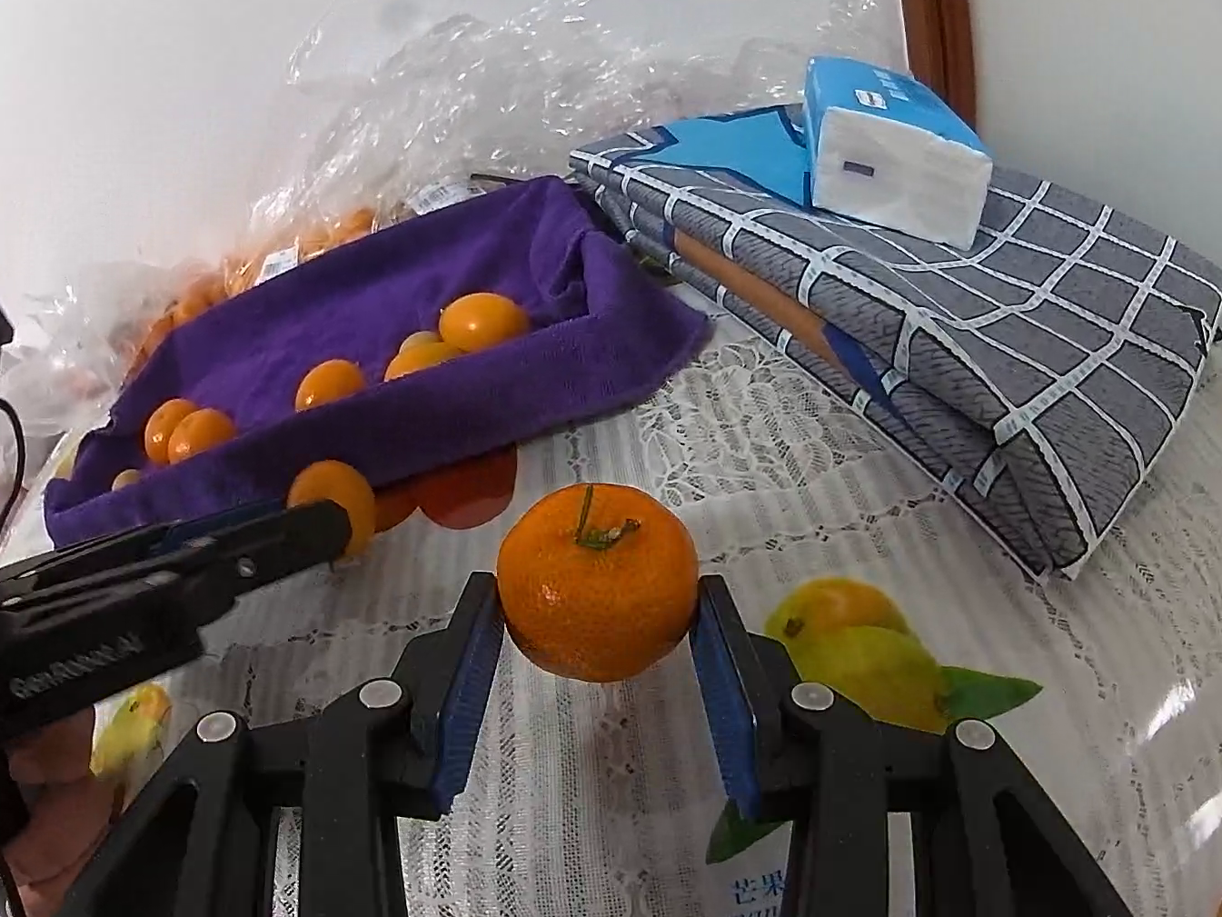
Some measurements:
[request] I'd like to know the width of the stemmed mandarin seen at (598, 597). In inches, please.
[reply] 1.6 inches
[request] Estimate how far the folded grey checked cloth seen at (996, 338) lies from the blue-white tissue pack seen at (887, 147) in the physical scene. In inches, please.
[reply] 4.4 inches
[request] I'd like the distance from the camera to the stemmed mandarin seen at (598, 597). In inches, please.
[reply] 3.9 inches
